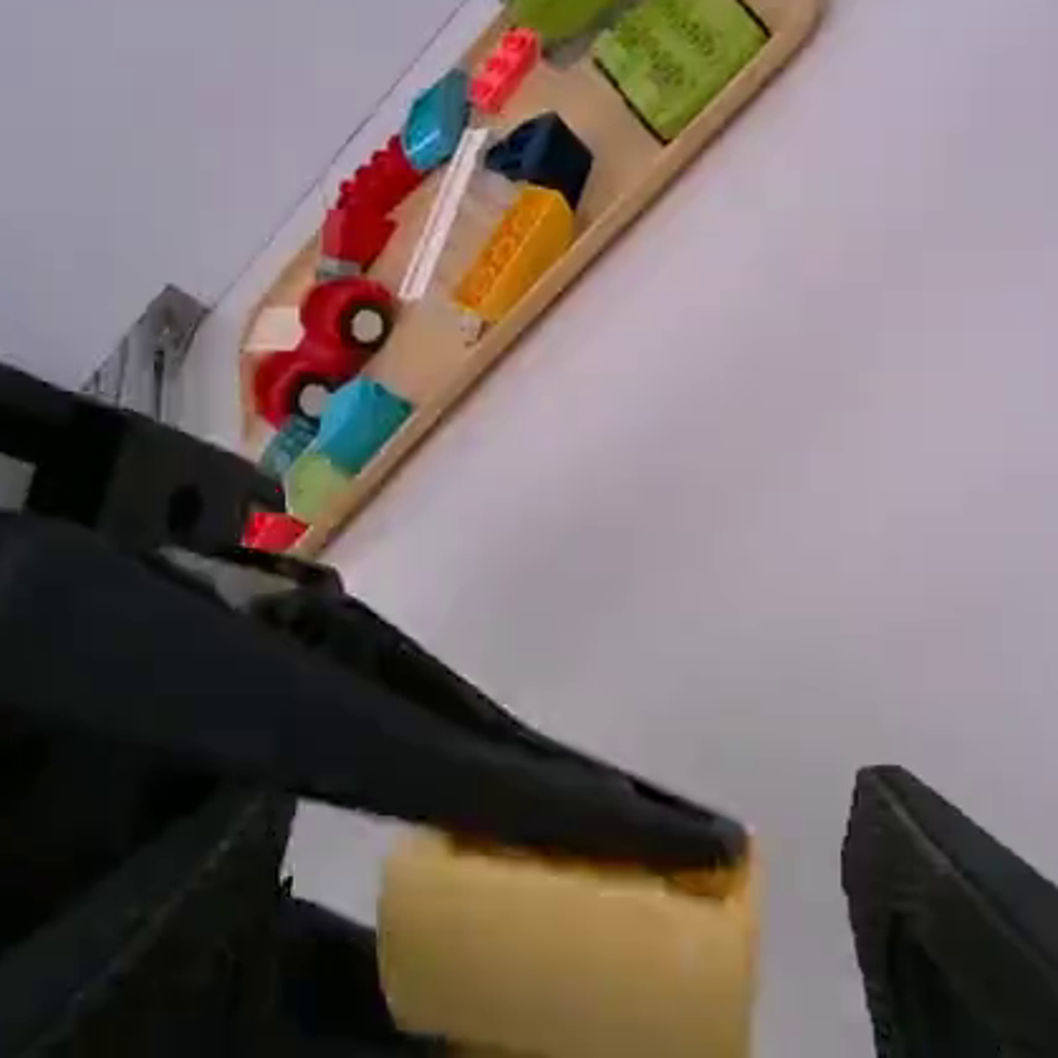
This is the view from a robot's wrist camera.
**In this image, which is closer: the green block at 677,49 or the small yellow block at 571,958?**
The small yellow block.

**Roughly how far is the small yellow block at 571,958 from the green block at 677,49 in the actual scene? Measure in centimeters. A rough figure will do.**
roughly 40 cm

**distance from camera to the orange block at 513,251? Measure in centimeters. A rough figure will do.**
Roughly 43 cm.

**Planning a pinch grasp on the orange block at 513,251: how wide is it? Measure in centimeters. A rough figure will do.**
It's about 3 cm across.

